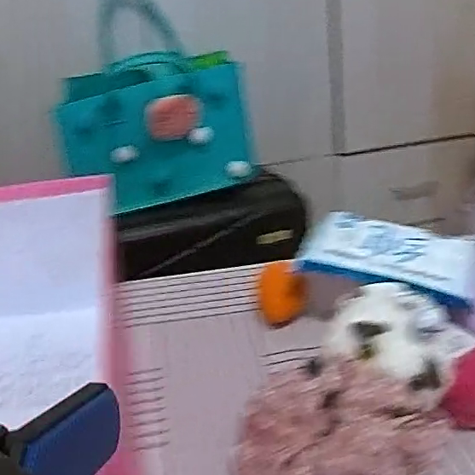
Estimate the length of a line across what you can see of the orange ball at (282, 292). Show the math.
Physical size ~ 4.6 cm
Edges: (282, 262), (282, 325)
Apparent size = 325 - 262 = 63 px
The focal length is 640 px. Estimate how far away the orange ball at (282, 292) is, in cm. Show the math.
Depth = focal length * physical size / apparent size = 640 * 4.6 / 63 = 46.7 cm
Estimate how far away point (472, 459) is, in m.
0.334
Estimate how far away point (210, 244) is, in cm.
99.4
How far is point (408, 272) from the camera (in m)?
0.418
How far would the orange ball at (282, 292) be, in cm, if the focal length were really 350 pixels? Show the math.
Depth = focal length * physical size / apparent size = 350 * 4.6 / 63 = 25.6 cm
